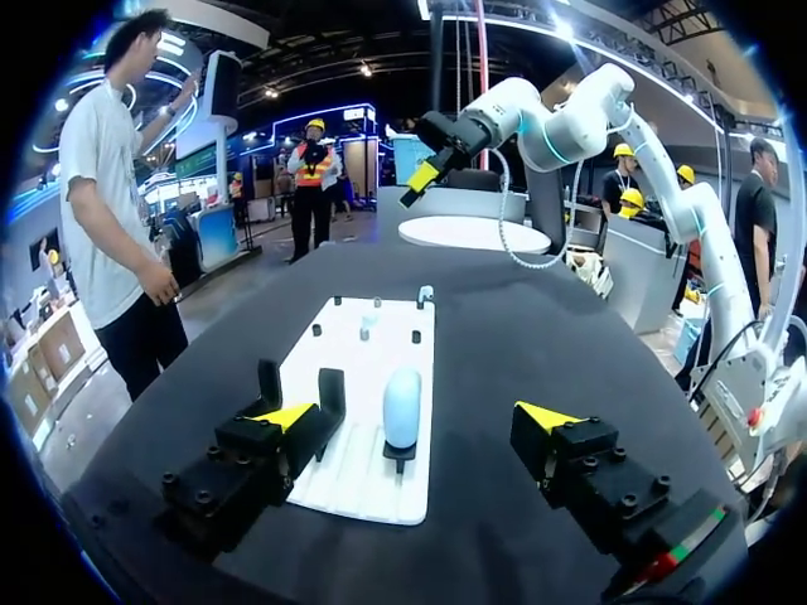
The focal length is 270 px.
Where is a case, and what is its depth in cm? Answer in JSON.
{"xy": [401, 406], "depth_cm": 14.9}
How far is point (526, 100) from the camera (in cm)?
34.8
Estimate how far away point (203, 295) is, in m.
2.00
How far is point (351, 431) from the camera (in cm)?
18.2
